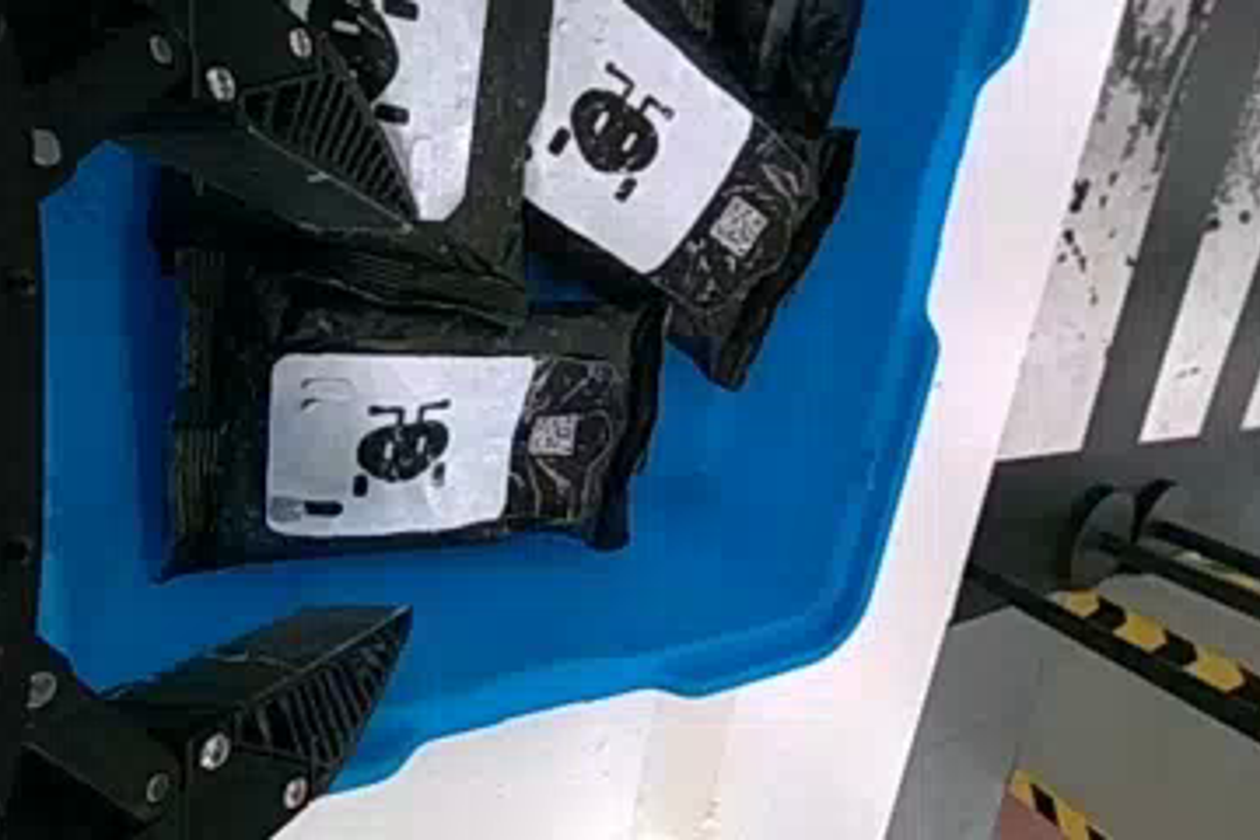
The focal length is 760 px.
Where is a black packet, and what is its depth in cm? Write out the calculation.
Pixel: (386, 428)
Edges: (176, 414), (648, 435)
Size in pixels = sqrt((648 - 176)^2 + (435 - 414)^2) = 472 px
Actual size: about 12.5 cm
Depth = focal length * actual size / size in pixels = 760 * 12.5 / 472 = 20.1 cm
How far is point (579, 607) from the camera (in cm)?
23.6
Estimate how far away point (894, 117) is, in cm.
24.0
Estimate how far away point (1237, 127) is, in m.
1.996
